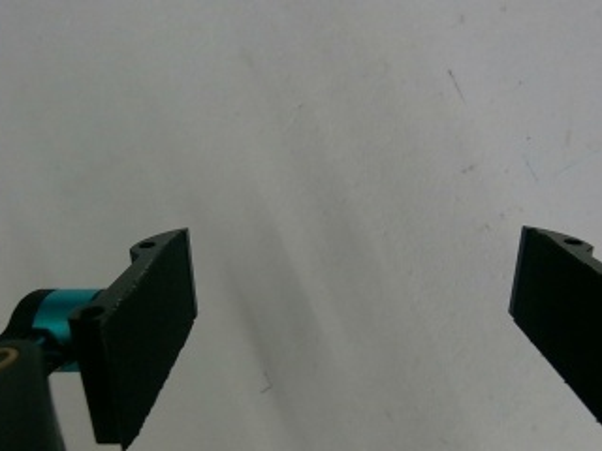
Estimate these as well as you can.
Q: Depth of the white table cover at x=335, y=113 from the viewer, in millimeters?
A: 180 mm
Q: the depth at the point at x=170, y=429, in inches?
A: 6.5 in
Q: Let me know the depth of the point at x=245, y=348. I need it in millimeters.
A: 171 mm
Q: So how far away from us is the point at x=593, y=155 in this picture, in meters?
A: 0.190 m
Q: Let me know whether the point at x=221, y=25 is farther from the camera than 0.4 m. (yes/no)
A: no
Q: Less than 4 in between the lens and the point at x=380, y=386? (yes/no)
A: no
